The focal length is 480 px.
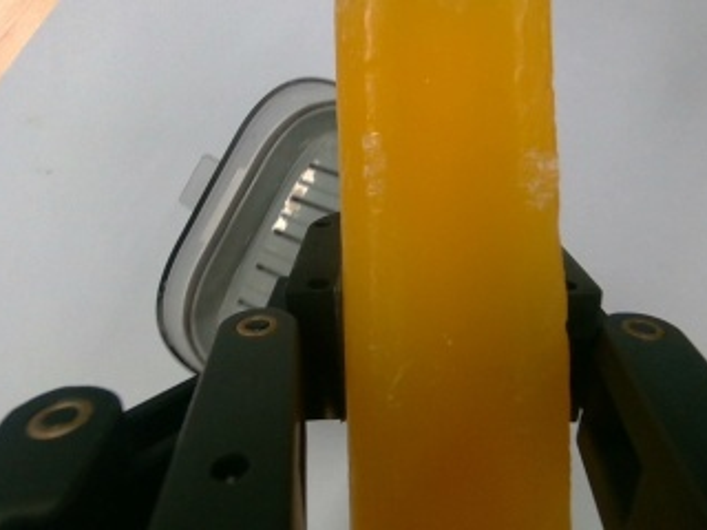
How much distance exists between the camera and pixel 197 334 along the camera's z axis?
19.1 cm

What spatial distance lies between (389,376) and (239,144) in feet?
0.437

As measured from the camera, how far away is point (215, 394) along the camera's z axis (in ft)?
0.209

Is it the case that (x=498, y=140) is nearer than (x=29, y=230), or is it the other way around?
(x=498, y=140)

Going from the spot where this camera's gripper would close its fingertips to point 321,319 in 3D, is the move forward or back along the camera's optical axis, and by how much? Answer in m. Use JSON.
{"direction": "back", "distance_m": 0.026}

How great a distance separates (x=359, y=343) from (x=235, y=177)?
0.142 m

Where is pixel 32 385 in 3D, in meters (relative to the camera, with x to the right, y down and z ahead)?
(-0.150, 0.056, 0.235)

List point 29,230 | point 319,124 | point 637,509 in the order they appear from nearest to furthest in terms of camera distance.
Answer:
point 637,509
point 319,124
point 29,230

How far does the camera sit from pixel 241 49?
25.8 centimetres

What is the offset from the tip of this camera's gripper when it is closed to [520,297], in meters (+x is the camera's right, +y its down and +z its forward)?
(0.007, 0.003, -0.038)

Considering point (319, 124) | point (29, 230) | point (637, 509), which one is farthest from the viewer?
point (29, 230)

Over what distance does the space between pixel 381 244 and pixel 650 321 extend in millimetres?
46

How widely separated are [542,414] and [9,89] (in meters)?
0.310

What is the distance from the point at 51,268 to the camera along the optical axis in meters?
0.245

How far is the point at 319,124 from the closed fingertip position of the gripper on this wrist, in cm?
11.9

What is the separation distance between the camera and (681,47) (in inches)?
9.08

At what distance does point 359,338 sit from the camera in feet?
0.247

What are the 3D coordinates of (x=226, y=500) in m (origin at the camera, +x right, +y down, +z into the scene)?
(-0.013, 0.024, 0.049)

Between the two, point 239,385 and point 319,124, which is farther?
point 319,124

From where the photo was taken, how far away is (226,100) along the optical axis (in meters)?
0.253

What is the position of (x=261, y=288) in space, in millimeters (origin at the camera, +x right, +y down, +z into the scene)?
(-37, 10, 200)

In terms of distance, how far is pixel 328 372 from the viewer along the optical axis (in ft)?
0.281

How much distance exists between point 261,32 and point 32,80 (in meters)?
0.125

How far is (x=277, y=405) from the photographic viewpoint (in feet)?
0.201

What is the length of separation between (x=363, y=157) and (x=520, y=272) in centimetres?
3.0

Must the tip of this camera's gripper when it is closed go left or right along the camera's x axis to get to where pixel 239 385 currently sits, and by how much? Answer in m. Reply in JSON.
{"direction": "left", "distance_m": 0.034}

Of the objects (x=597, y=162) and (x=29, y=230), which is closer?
(x=597, y=162)
